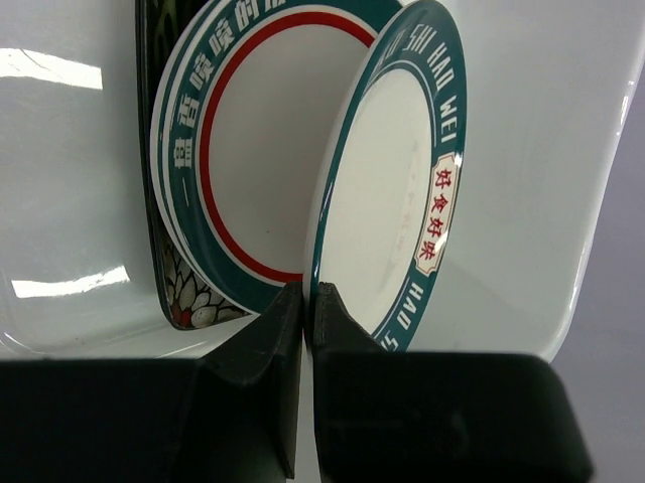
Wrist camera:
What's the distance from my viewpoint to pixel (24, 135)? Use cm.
17.1 centimetres
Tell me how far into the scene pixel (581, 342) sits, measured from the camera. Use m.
0.673 metres
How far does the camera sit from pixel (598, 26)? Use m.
0.264 metres
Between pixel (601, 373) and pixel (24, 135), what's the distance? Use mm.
818 millimetres
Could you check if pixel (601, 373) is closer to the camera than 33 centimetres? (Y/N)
N
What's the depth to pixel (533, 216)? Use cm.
32.2 centimetres
